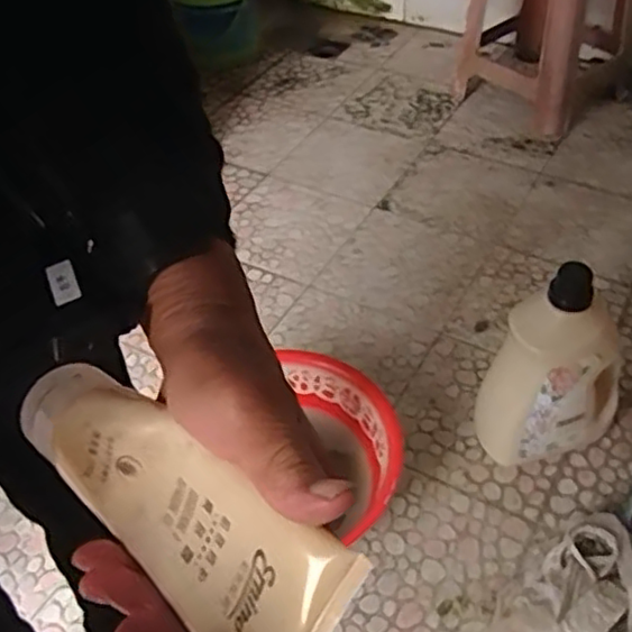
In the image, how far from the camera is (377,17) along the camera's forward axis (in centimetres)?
244.2

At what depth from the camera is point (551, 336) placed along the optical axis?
3.226ft

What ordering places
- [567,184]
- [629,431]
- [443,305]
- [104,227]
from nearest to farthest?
[104,227] < [629,431] < [443,305] < [567,184]

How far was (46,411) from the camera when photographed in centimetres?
34.4

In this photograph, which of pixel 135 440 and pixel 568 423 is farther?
pixel 568 423

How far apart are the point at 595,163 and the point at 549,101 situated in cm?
20.4

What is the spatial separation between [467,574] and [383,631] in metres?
0.155

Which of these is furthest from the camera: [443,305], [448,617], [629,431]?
[443,305]

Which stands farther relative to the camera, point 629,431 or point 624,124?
point 624,124

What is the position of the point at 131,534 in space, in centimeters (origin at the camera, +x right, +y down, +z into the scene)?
(-8.3, 9.9, 32.7)

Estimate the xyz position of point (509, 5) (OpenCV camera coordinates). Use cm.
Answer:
(56.7, -90.9, 208.8)

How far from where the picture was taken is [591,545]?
1001mm

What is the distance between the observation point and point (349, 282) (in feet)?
5.159

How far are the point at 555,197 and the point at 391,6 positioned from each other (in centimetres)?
109.6

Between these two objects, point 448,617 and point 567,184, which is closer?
point 448,617

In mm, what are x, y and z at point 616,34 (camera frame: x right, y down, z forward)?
(852, -796, 1994)

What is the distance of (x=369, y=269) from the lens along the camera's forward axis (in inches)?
62.95

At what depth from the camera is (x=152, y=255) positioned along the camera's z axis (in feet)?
1.106

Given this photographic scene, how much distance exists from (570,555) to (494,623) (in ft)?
0.478

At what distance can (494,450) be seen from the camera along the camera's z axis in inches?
46.11

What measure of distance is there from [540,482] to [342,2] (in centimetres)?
190.2

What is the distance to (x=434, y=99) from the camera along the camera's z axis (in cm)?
203.7

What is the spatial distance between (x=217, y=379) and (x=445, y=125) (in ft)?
5.917
